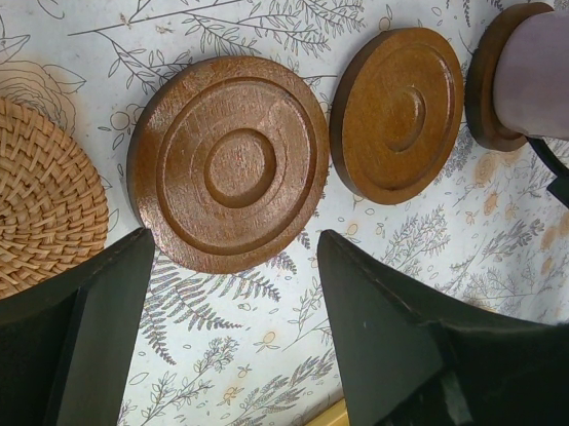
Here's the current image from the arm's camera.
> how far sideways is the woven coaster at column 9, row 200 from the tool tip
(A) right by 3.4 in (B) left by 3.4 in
(B) left by 3.4 in
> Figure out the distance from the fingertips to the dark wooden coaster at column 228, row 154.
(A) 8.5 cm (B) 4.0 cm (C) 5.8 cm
(C) 5.8 cm
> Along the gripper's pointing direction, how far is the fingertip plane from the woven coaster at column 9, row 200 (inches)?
0.4 in
